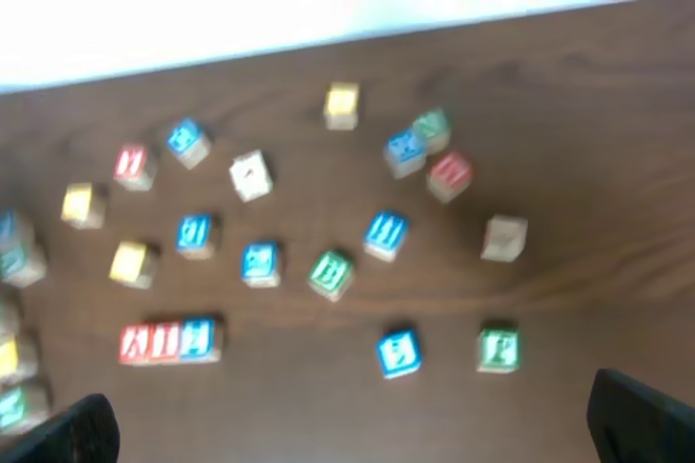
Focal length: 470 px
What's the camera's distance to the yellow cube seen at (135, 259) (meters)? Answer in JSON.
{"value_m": 0.465}
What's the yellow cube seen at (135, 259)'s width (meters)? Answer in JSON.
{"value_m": 0.037}
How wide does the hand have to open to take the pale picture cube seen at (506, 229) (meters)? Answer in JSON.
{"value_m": 0.036}
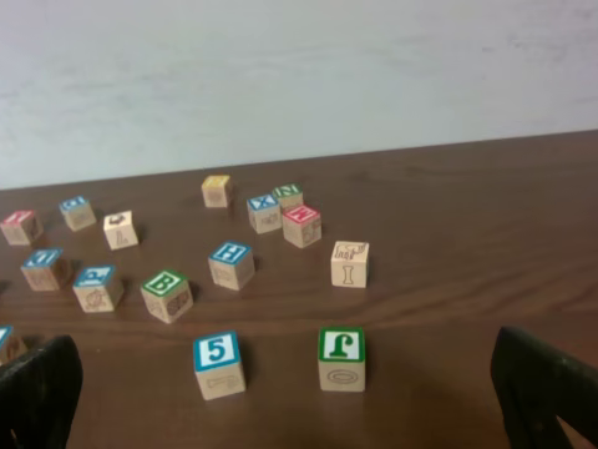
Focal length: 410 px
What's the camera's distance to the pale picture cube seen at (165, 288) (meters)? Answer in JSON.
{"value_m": 0.338}
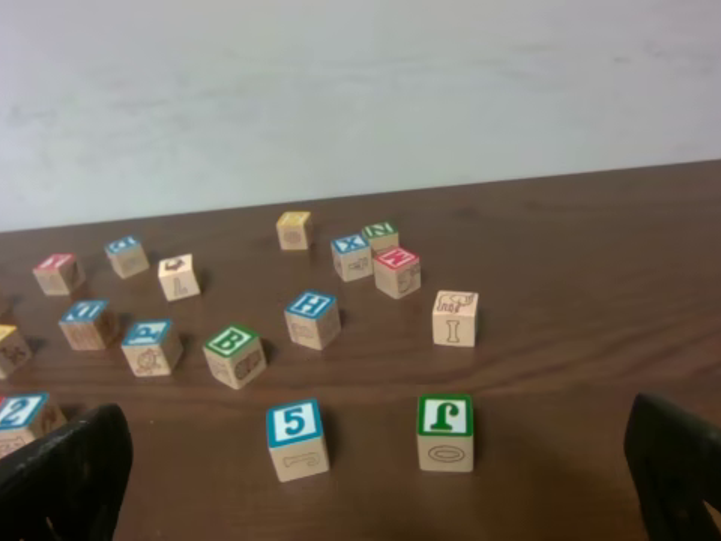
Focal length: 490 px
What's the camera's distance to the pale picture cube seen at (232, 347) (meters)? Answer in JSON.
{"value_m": 0.338}
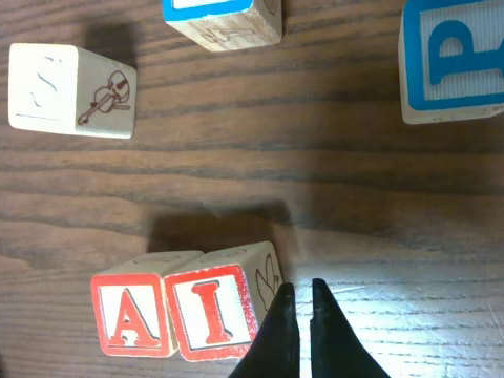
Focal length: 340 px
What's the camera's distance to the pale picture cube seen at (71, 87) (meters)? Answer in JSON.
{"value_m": 0.115}
